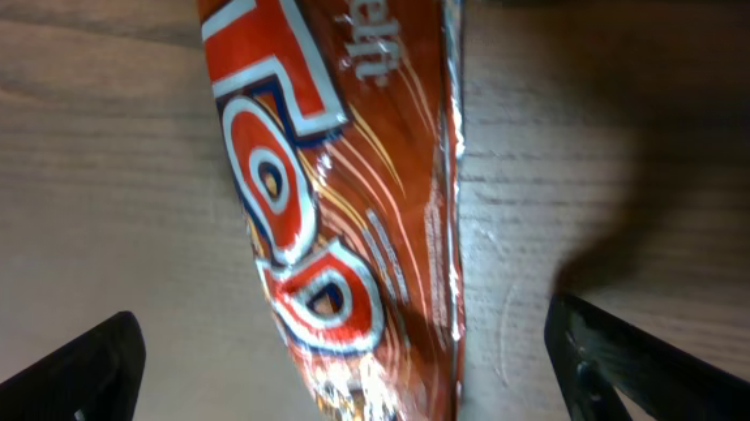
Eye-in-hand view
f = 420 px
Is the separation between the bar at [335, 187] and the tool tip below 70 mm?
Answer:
yes
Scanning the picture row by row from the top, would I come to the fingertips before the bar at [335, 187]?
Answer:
no
